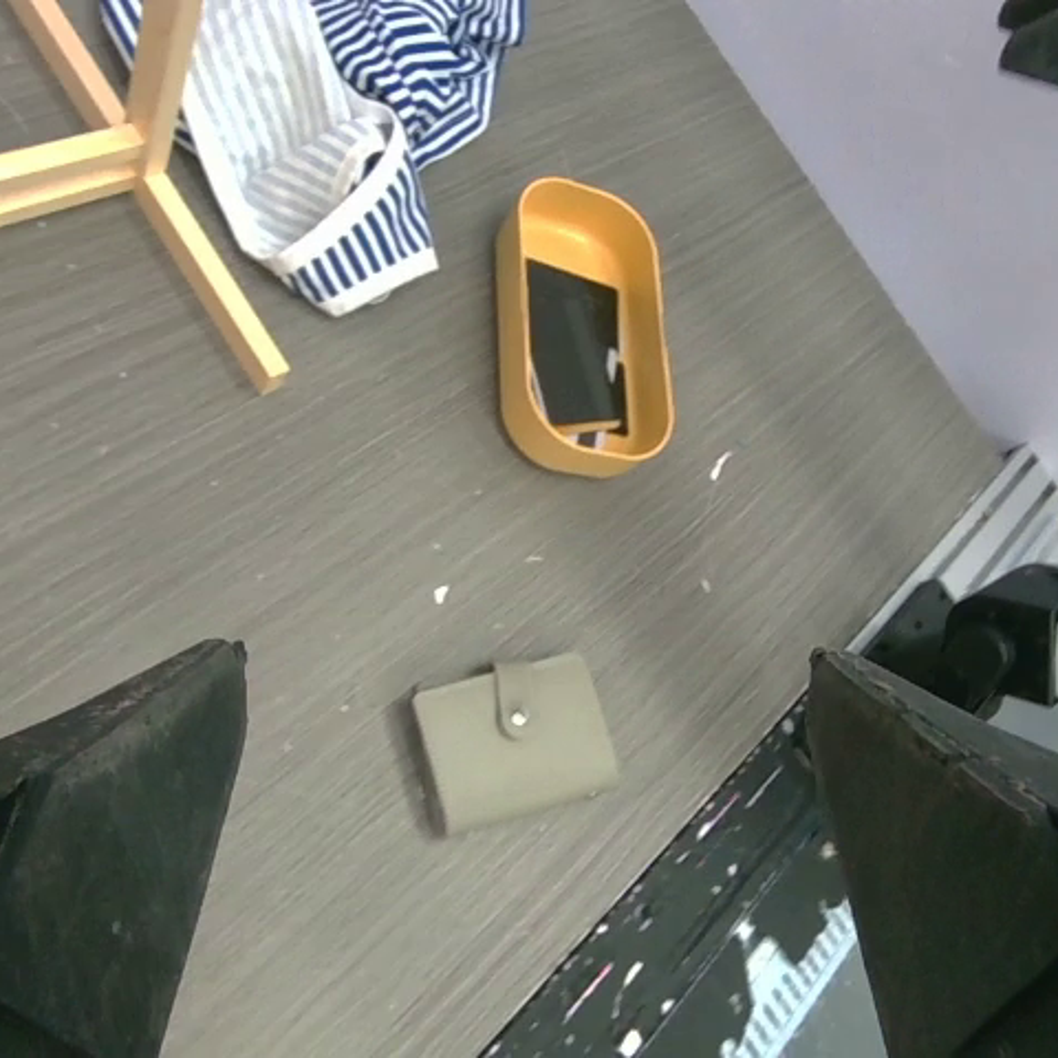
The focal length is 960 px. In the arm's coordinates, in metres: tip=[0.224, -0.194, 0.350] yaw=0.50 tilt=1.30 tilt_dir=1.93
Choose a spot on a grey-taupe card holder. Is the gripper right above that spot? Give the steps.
Grey-taupe card holder: at (510, 726)
Going straight down, the gripper lands at: (181, 830)
Gap right in the image ≈ 0.151 m
Gap up in the image ≈ 0.058 m
Image right, in the arm's axes = (cos(yaw), sin(yaw)) = (cos(0.50), sin(0.50)) = (0.878, 0.479)
Image up, in the arm's axes = (-sin(yaw), cos(yaw)) = (-0.479, 0.878)
Move = gap right × image right + gap up × image up = 0.151 × (0.878, 0.479) + 0.058 × (-0.479, 0.878) = (0.105, 0.123) m
New position = tip + move = (0.224, -0.194) + (0.105, 0.123) = (0.329, -0.071) m
Length of the move = √(0.105² + 0.123²) = 0.162 m
Lined up (within 0.02 m)? 0.162 ≥ 0.02, so no
